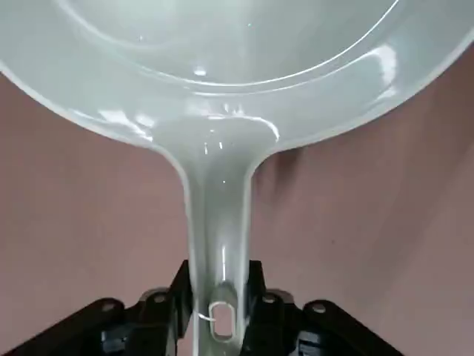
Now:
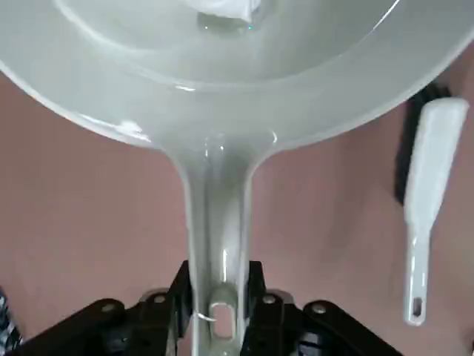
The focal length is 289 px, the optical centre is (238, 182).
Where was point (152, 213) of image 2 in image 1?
[74, 196]
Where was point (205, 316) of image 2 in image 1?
moved
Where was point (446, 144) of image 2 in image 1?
out of view
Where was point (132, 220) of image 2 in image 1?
[42, 209]
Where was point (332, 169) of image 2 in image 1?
hidden
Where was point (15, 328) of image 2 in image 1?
out of view
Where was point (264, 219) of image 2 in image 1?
[270, 195]
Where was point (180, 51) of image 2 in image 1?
out of view
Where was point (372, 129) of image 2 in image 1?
out of view
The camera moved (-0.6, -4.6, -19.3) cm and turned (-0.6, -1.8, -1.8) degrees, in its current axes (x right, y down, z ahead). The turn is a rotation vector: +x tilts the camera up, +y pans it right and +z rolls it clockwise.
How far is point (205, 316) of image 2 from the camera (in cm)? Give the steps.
In image 1: it moved, so can't triangulate
Depth by eye ~ 13.9 cm
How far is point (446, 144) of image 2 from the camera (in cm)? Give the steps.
In image 1: out of view, so can't triangulate
Depth by eye ~ 27.5 cm
